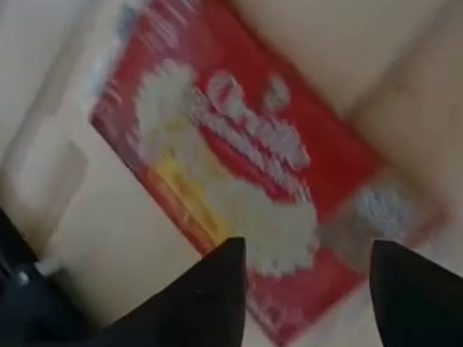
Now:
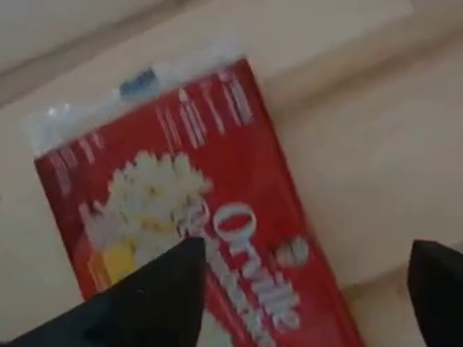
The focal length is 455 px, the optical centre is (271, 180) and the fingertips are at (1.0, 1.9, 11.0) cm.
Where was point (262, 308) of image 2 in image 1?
[276, 157]
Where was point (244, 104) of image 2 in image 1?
out of view
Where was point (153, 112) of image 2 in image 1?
[138, 39]
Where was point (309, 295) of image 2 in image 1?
[307, 129]
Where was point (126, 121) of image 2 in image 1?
[125, 55]
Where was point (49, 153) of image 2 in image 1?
[94, 110]
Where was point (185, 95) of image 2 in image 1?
[151, 12]
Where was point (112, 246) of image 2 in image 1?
[155, 157]
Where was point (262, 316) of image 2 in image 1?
[279, 164]
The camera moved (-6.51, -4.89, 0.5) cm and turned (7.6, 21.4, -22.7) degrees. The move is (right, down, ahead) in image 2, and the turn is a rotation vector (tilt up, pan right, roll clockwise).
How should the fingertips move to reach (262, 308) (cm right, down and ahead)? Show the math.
Same point in image 1: (276, 157)
Lens distortion: small
Without the rotation = (276, 157) rotated by (-7.6, -21.4, 22.7) degrees = (100, 186)
Disparity in x = 100 - 262 = -162 px
Pixels from centre = 100 - 271 = -171 px
Depth = (focal length * move right - pixels from centre * move ahead) / disparity = (455 * (-6.51) - (-171) * 0.5) / (-162) = (-2962.05 - (-85.5)) / (-162) = -2876.55 / (-162) = 17.8 cm
Right of the camera = (x - centre x) * depth / focal length = (262 - 271) * 17.8 / 455 = -0.4 cm
Down from the camera = (y - centre y) * depth / focal length = (308 - 180) * 17.8 / 455 = 5.0 cm
From the fingertips = (right, down, depth) - fingertips = (-0.4, 5.0, 17.8) - (1.0, 1.9, 11.0) = (-1.4, 3.1, 6.8) cm
Between the fingers? no
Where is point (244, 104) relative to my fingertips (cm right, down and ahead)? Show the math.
Same point in image 1: out of view, so can't triangulate
Depth by eye ~ 18.0 cm
Right of the camera = (x - centre x) * depth / focal length = (244 - 271) * 18.0 / 455 = -1.1 cm
Down from the camera = (y - centre y) * depth / focal length = (104 - 180) * 18.0 / 455 = -3.0 cm
From the fingertips = (right, down, depth) - fingertips = (-1.1, -3.0, 18.0) - (1.0, 1.9, 11.0) = (-2.1, -4.9, 7.0) cm
Between the fingers? no
